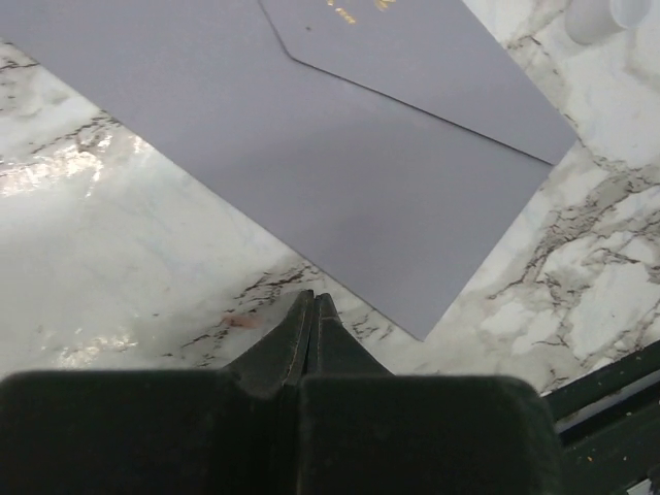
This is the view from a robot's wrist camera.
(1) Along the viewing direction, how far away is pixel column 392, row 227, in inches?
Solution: It's about 6.2 inches away.
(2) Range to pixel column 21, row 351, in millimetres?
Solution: I'd say 132 millimetres.
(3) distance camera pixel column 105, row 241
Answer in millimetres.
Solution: I'd estimate 133 millimetres.
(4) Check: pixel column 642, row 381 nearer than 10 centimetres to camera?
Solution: no
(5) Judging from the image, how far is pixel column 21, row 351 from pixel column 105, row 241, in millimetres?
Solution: The distance is about 46 millimetres.
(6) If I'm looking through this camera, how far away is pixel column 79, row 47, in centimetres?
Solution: The camera is 12.1 centimetres from pixel column 79, row 47.
